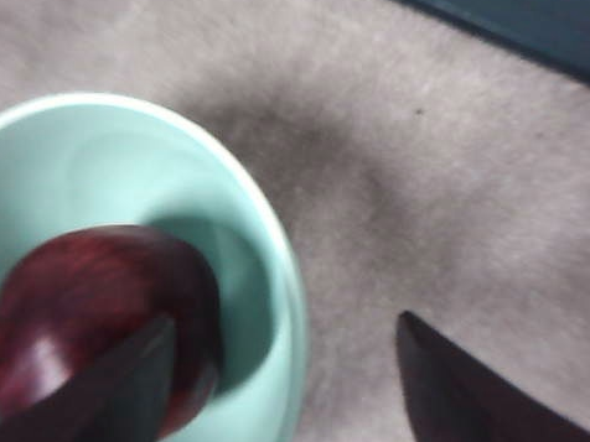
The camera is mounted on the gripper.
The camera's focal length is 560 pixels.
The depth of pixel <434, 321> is 16.6 centimeters.
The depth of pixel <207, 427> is 17.1 centimeters.
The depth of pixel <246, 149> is 18.6 centimeters.
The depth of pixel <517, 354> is 15.9 centimeters.
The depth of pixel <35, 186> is 16.4 centimeters.
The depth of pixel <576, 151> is 16.0 centimeters.
